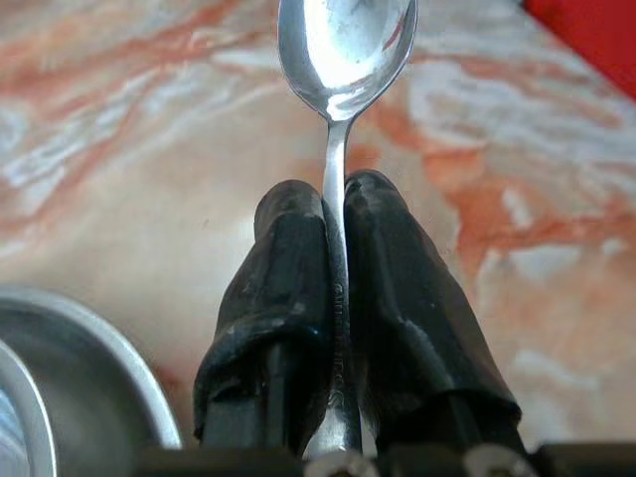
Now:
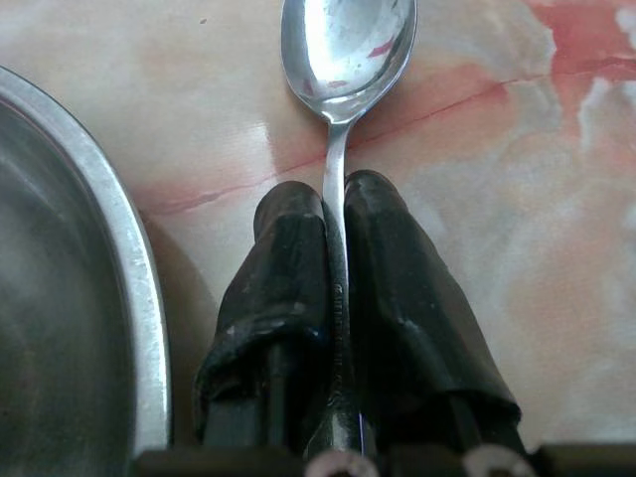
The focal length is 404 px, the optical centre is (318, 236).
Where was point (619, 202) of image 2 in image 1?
[506, 350]
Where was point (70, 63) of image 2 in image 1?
[112, 263]
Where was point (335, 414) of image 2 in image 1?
moved
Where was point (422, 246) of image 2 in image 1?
on the gripper
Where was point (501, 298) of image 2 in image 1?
hidden
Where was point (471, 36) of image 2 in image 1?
hidden
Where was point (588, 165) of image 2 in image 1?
[484, 321]
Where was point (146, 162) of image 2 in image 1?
[166, 341]
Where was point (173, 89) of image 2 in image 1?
[184, 280]
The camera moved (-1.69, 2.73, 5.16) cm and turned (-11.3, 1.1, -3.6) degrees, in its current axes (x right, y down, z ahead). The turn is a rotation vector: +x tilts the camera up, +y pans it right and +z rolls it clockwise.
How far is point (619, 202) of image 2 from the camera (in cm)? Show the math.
Same point in image 1: (506, 350)
Lens distortion: small
With the camera's turn undone = (506, 350) rotated by (11.3, -1.1, 3.6) degrees = (485, 278)
Disparity in x = 485 - 619 = -134 px
Pixels from centre = 485 - 318 = 167 px
Depth = (focal length · move right - pixels from centre · move ahead) / disparity = (404 · (-1.69) - 167 · 5.16) / (-134) = (-682.76 - 861.72) / (-134) = -1544.48 / (-134) = 11.5 cm
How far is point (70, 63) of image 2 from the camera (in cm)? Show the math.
Same point in image 1: (112, 263)
Lens distortion: small
With the camera's turn undone = (112, 263) rotated by (11.3, -1.1, 3.6) degrees = (101, 169)
Disparity in y = 169 - 63 = 106 px
Pixels from centre = 169 - 236 = -67 px
Depth = (focal length · move down - pixels from centre · move ahead) / disparity = (404 · 2.73 - (-67) · 5.16) / 106 = (1102.92 - (-345.72)) / 106 = 1448.64 / 106 = 13.7 cm
